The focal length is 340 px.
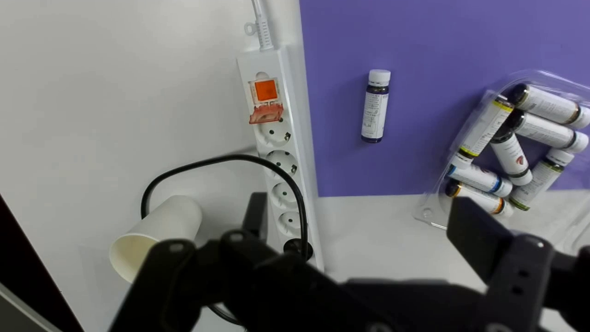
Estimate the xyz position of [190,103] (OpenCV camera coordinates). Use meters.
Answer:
(-0.131, -0.079, 0.415)

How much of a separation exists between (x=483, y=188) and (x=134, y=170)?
1.472ft

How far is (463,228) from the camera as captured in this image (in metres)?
0.147

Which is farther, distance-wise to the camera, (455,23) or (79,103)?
(79,103)

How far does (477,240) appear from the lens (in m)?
0.135

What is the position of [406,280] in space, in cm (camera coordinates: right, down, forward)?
(16.1, 16.7, 50.0)

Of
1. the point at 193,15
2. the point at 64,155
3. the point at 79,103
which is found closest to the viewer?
the point at 193,15

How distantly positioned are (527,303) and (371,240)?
0.405 metres

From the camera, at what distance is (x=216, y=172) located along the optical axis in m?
0.456

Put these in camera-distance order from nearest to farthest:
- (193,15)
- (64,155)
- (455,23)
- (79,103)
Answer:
(455,23), (193,15), (79,103), (64,155)

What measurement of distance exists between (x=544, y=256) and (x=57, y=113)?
0.529 meters

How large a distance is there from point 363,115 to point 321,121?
0.162ft

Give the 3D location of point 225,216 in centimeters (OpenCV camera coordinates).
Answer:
(-10.4, 7.1, 48.9)

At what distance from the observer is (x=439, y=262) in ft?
1.568

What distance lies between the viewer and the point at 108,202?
504mm

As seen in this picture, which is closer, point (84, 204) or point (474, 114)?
point (474, 114)

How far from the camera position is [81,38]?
39.6cm

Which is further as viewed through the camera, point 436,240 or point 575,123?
point 436,240

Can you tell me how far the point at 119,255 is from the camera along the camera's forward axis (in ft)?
1.313

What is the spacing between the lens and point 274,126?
1.267 feet

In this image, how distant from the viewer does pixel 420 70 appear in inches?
14.34

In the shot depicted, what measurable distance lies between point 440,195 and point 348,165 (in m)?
0.119

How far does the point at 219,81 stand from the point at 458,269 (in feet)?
1.349
